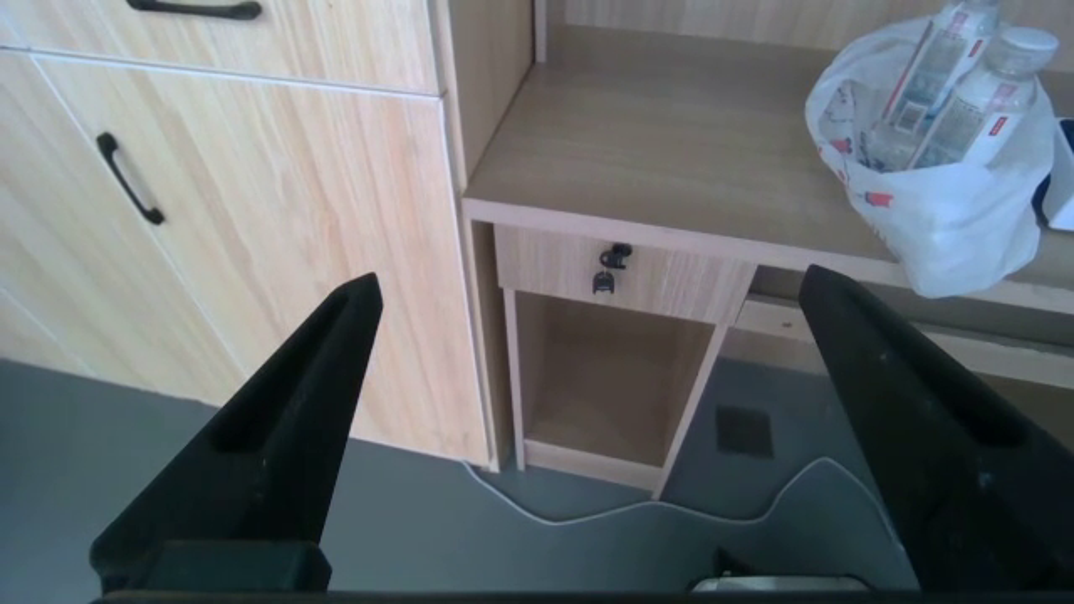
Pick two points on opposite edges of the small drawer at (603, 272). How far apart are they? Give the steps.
Physical span ≈ 25.8 cm
Endpoints: (498, 256), (743, 295)
Span in pixels = √((743 - 498)² + (295 - 256)²) = 248 px
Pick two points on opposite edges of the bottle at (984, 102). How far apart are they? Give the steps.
Physical span ≈ 4.9 cm
Endpoints: (959, 85), (1015, 125)
Span in pixels = √((1015 - 959)² + (125 - 85)²) = 69 px
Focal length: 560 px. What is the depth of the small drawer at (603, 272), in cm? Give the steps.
Distance = focal length · physical span / span in pixels = 560 · 25.8 / 248 = 58.3 cm
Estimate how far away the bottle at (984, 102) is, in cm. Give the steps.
Distance = focal length · physical span / span in pixels = 560 · 4.9 / 69 = 39.8 cm
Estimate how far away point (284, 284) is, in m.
0.710
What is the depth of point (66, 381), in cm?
117.6
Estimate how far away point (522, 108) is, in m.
0.640
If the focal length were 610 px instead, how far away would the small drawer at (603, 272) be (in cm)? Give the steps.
Distance = focal length · physical span / span in pixels = 610 · 25.8 / 248 = 63.5 cm
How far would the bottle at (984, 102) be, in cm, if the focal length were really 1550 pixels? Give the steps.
Distance = focal length · physical span / span in pixels = 1550 · 4.9 / 69 = 110.1 cm
